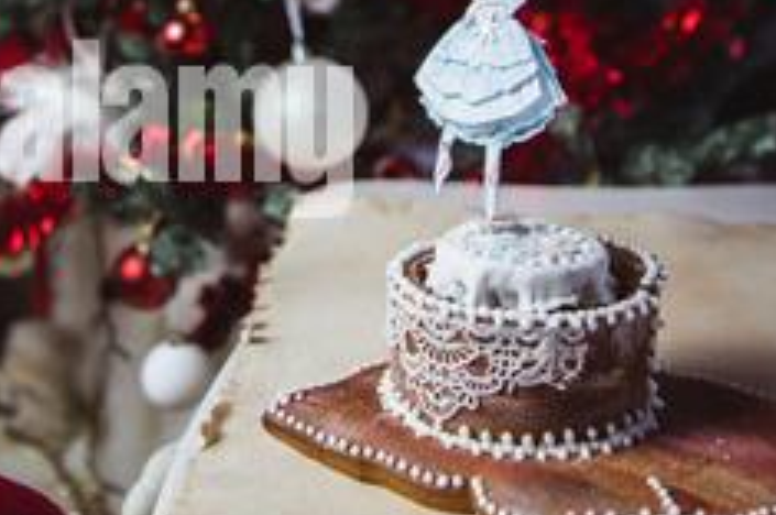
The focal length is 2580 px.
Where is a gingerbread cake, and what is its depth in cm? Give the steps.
Location: (523, 341)
Endpoints: (388, 331), (652, 351)
Size in the image = sqrt((652 - 388)**2 + (351 - 331)**2) = 265 px
True size ~ 11.5 cm
Distance = focal length * true size / size in the image = 2580 * 11.5 / 265 = 112.0 cm
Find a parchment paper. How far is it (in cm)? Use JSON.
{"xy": [705, 331], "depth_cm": 125.2}
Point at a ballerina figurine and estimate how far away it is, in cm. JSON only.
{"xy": [490, 61], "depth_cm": 112.9}
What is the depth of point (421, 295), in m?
1.126
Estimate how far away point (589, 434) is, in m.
1.115
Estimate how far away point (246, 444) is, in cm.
114.5
